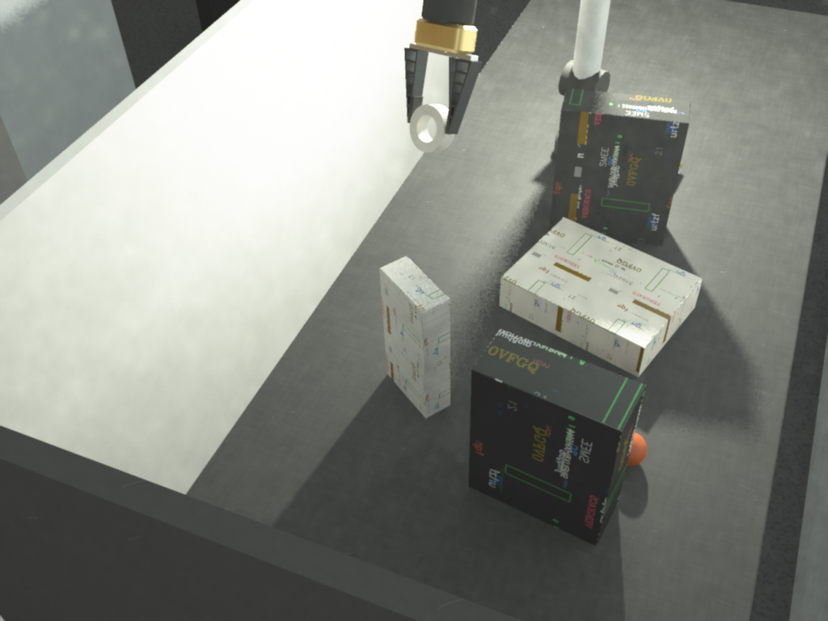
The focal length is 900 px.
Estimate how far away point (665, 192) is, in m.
1.248
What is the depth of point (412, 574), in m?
0.954
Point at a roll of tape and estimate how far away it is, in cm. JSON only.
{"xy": [421, 128], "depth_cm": 108.3}
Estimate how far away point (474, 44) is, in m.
1.021
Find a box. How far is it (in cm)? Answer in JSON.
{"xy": [618, 162], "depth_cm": 123.4}
